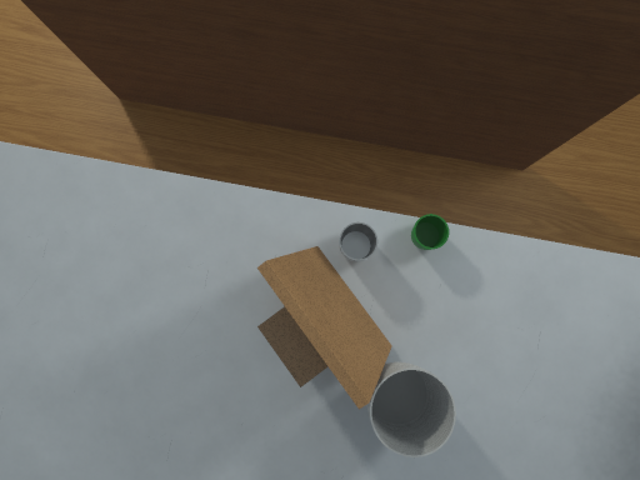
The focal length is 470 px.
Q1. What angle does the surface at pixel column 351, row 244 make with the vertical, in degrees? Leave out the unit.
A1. 90

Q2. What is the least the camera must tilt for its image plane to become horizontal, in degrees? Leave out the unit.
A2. 8

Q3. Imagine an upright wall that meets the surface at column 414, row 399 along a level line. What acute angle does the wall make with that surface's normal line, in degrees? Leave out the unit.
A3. 0

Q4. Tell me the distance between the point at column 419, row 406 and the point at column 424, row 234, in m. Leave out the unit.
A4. 0.232

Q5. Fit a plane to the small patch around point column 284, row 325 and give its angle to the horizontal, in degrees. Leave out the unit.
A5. 0

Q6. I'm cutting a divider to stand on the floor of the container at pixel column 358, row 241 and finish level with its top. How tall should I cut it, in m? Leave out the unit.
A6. 0.047

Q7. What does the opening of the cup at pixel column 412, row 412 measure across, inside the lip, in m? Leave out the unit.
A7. 0.091

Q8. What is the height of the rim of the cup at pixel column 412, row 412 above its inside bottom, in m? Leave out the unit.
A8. 0.108

